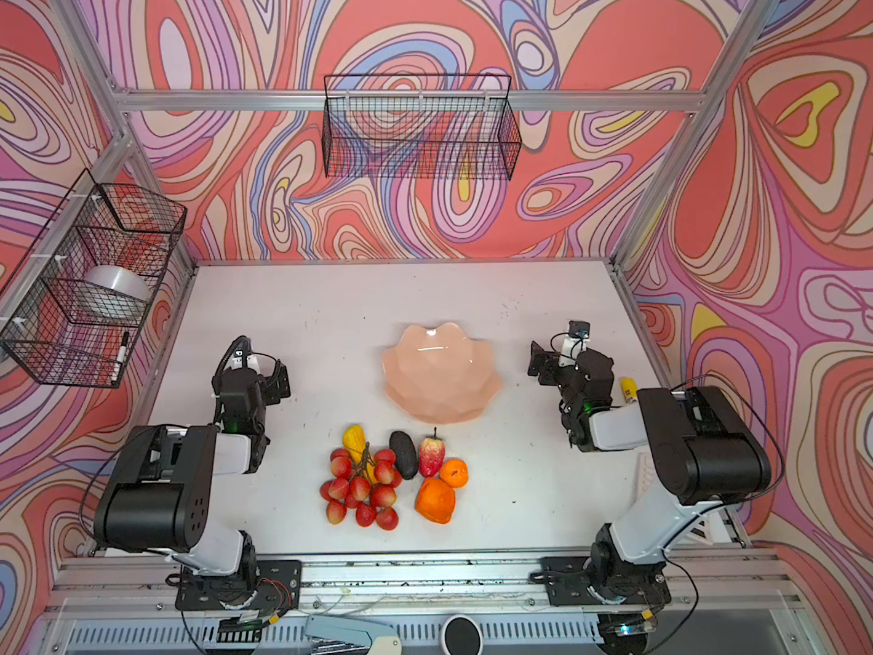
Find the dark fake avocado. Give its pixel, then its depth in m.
(406, 459), 0.845 m
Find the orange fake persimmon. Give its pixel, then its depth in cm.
(435, 497), 78.3 cm
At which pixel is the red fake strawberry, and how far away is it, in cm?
(432, 450), 85.0 cm
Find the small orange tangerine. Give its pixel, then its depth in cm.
(454, 471), 83.2 cm
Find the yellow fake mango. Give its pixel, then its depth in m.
(354, 438), 0.871 m
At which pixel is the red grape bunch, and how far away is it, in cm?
(351, 486), 79.0 cm
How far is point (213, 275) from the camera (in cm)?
125.7
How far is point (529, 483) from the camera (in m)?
0.86
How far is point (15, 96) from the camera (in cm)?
69.2
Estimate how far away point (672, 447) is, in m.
0.50
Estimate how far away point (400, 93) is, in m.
0.92
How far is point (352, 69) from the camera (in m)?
0.91
